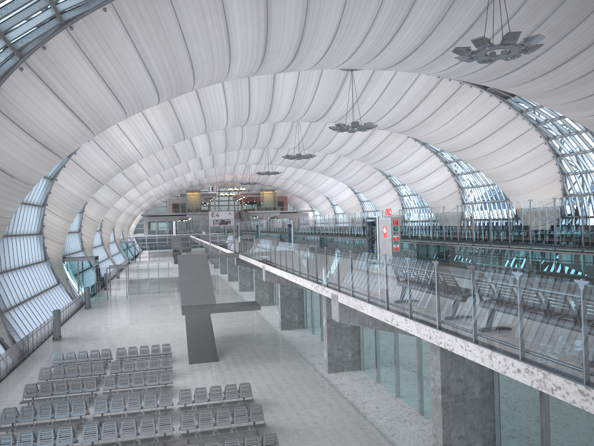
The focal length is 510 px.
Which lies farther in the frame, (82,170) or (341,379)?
(82,170)

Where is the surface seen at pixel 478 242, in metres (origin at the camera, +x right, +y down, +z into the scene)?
(6.01, 0.64, 17.05)

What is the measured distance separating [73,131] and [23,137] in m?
2.62

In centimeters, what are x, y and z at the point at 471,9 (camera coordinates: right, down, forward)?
(943, -1154, 2784)

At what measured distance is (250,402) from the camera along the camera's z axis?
59.9ft

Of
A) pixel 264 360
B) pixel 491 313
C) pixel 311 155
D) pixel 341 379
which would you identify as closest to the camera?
pixel 491 313

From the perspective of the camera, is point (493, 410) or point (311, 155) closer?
point (493, 410)

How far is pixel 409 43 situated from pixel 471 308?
26422mm

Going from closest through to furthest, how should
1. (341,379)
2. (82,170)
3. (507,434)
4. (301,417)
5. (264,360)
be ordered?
(507,434) → (301,417) → (341,379) → (264,360) → (82,170)

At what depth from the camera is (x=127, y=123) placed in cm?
4062

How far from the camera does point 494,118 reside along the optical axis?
48.5 metres

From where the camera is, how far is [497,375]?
1365 centimetres

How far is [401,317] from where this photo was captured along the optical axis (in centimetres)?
925

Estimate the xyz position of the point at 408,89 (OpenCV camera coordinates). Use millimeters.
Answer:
(9897, -11799, 45594)

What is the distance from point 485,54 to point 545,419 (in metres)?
17.6

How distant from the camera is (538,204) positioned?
14.6 m

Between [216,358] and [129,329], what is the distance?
36.1 feet

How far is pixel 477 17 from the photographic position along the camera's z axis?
2848cm

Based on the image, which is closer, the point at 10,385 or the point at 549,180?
the point at 10,385

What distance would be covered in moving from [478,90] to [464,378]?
37906 millimetres

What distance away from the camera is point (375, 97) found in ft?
153

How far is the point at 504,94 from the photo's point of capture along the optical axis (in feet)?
149

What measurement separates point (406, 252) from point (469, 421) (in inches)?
284
